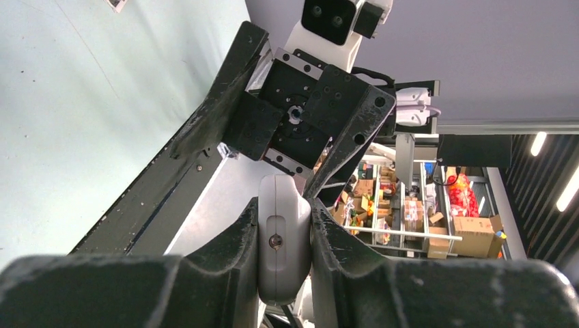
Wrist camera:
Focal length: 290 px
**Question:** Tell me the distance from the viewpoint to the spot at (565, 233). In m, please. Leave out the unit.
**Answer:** 3.128

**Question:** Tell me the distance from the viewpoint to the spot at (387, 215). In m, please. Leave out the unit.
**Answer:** 4.202

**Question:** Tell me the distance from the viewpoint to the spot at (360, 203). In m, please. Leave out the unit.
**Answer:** 4.260

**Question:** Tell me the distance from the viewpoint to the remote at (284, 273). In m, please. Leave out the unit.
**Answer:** 0.103

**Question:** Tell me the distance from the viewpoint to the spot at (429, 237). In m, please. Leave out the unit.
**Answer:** 3.932

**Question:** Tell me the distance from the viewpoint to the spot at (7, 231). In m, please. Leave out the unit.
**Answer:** 0.271

